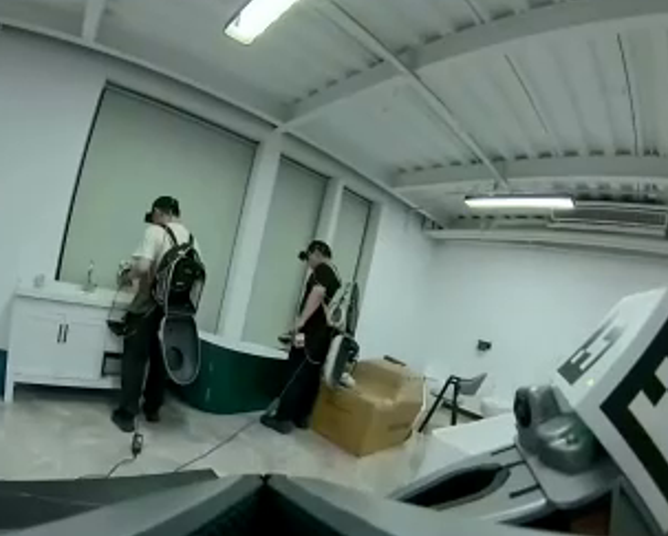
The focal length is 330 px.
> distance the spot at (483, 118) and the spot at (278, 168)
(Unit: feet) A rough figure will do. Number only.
7
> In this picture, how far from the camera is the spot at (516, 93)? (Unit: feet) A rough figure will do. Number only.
8
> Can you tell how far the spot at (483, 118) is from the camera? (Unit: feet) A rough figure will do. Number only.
9
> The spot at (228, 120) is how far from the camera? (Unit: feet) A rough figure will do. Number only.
10
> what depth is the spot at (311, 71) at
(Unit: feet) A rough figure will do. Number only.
8
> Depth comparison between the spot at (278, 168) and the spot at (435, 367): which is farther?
spot at (435, 367)
